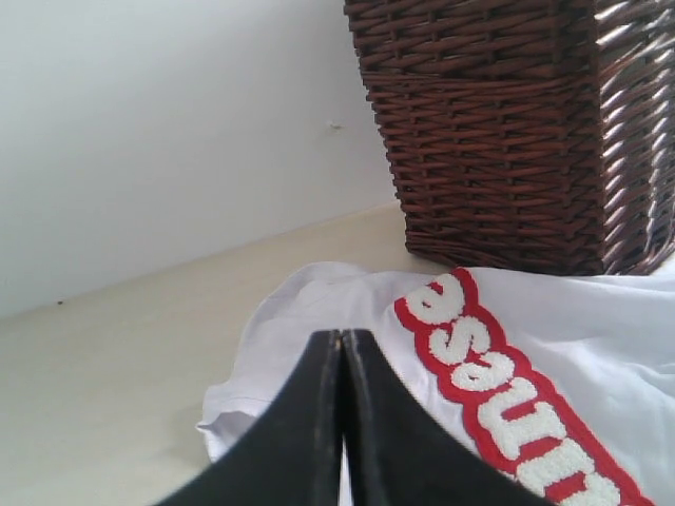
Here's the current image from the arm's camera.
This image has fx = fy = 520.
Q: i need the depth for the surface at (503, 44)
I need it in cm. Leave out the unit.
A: 34.9
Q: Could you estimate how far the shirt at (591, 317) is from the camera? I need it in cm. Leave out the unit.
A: 35.2
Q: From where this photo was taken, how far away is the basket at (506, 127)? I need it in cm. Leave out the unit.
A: 38.7
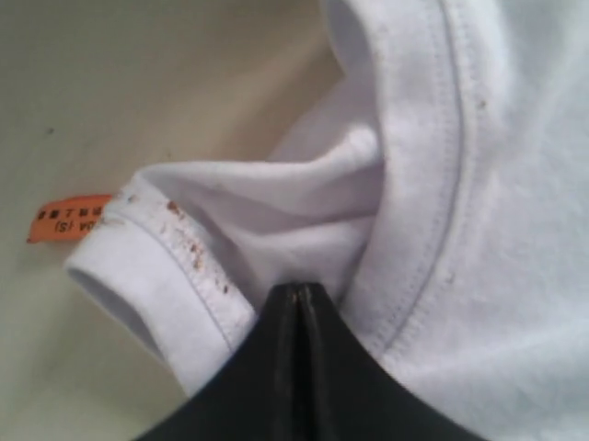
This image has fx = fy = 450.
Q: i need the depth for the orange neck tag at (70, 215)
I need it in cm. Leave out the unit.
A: 14.7
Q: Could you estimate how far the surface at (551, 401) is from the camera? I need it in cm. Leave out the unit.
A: 12.3
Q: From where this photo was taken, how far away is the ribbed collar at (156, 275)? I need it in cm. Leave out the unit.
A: 12.4
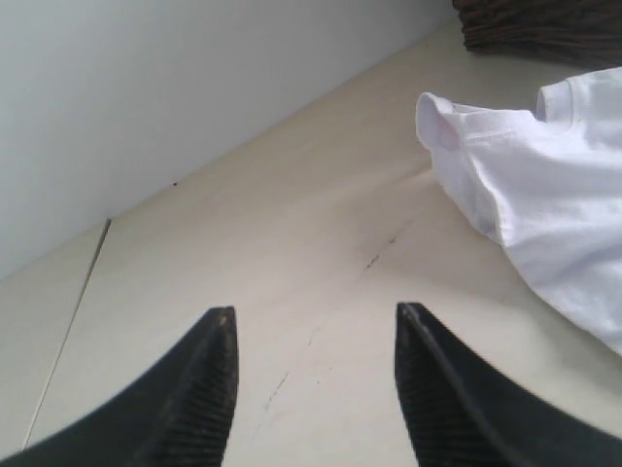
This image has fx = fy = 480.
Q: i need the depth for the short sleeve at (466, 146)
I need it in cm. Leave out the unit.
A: 31.7
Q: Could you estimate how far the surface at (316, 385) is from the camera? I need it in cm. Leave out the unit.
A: 32.6
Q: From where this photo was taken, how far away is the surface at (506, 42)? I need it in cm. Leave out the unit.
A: 48.6
